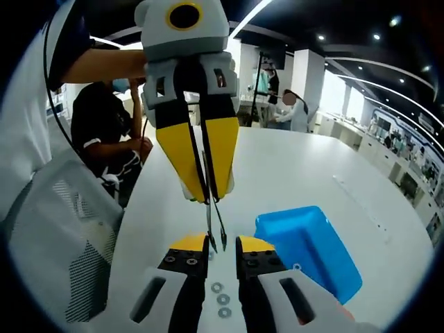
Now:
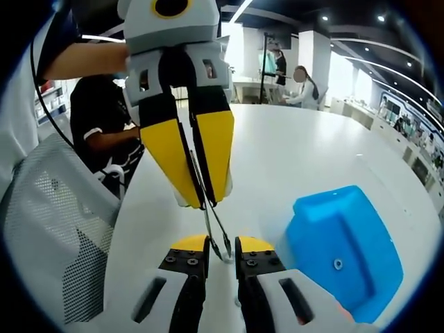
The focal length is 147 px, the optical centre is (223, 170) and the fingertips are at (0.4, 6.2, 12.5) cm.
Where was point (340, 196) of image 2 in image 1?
[300, 214]
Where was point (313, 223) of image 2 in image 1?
[274, 236]
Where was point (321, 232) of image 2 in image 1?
[282, 243]
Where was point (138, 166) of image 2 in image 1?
[142, 171]
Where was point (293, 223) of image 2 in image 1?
[256, 234]
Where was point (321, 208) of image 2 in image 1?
[282, 223]
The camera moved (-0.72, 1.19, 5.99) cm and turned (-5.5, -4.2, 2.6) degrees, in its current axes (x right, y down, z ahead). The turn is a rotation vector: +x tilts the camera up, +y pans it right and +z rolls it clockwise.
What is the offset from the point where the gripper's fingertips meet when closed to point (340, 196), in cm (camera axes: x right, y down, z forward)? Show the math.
Same point in image 1: (300, 214)
Lens distortion: too large to triangulate
Estimated depth: about 13.9 cm
Right of the camera: about 14.6 cm
Down from the camera: about 3.3 cm
From the fingertips = (right, down, depth) - fingertips = (14.6, 3.3, 13.9) - (0.4, 6.2, 12.5) = (14.2, -2.9, 1.4) cm
Between the fingers? no
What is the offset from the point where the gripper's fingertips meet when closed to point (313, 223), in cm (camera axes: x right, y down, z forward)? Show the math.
Same point in image 1: (274, 236)
Lens distortion: too large to triangulate
Estimated depth: about 15.4 cm
Right of the camera: about 11.6 cm
Down from the camera: about 6.9 cm
From the fingertips = (right, down, depth) - fingertips = (11.6, 6.9, 15.4) - (0.4, 6.2, 12.5) = (11.2, 0.7, 2.9) cm
Between the fingers? no
